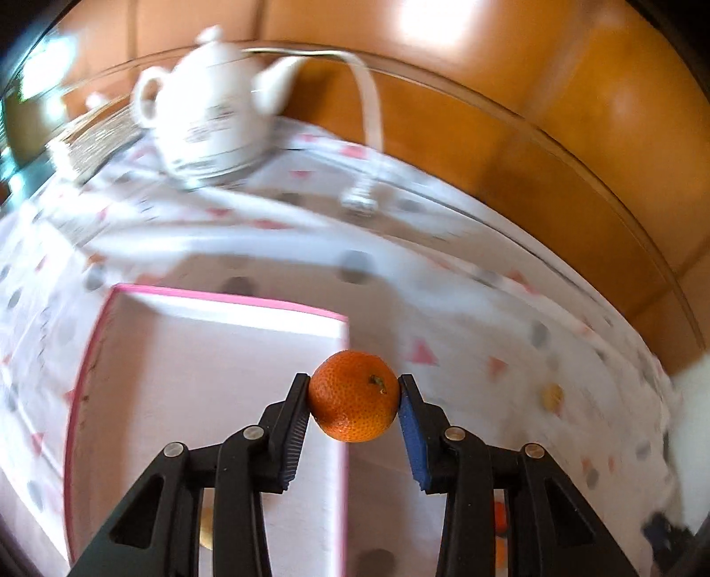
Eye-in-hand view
The pink-rimmed box seen at (213, 306) and the spot at (266, 469) are 14.5 cm apart.
The pink-rimmed box seen at (213, 306) is at a depth of 17.6 cm.
The spot at (455, 139) appears at a camera distance of 27.9 cm.
